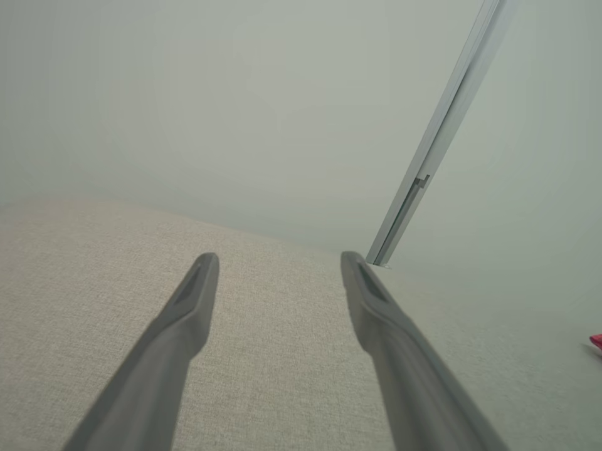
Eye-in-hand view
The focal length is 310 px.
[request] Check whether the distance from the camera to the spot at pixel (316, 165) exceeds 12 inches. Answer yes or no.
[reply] yes
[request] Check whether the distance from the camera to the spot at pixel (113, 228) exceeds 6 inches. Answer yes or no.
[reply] yes
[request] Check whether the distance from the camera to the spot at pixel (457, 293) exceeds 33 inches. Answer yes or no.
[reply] no
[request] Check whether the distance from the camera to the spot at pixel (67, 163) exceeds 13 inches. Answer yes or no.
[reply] yes
